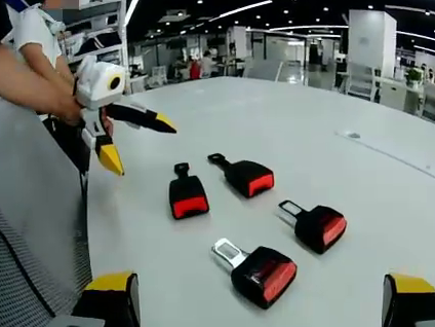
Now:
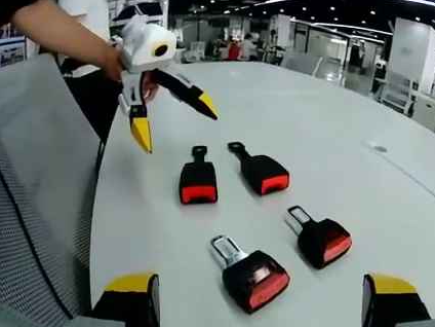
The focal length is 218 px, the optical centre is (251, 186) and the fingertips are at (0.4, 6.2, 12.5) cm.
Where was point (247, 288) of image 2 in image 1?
[258, 283]
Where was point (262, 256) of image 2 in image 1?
[266, 251]
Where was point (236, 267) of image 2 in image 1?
[242, 267]
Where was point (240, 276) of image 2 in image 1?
[248, 274]
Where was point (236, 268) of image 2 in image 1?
[242, 268]
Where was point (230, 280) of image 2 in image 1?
[239, 280]
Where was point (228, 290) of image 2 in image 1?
[239, 290]
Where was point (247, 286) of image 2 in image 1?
[258, 281]
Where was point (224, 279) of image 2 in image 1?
[233, 281]
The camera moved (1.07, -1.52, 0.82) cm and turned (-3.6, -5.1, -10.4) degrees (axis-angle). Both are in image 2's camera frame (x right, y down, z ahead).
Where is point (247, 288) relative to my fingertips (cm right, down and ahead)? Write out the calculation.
Match in image 1: (258, 283)
Lens distortion: too large to triangulate
Estimated depth: about 17.8 cm
Right of the camera: about -0.4 cm
Down from the camera: about 9.1 cm
From the fingertips = (right, down, depth) - fingertips = (-0.4, 9.1, 17.8) - (0.4, 6.2, 12.5) = (-0.8, 2.9, 5.3) cm
Between the fingers? no
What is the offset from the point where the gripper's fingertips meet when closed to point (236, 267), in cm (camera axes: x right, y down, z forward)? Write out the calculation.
Match in image 1: (242, 267)
Lens distortion: too large to triangulate
Estimated depth: about 19.7 cm
Right of the camera: about -1.4 cm
Down from the camera: about 7.8 cm
From the fingertips = (right, down, depth) - fingertips = (-1.4, 7.8, 19.7) - (0.4, 6.2, 12.5) = (-1.8, 1.6, 7.2) cm
Between the fingers? no
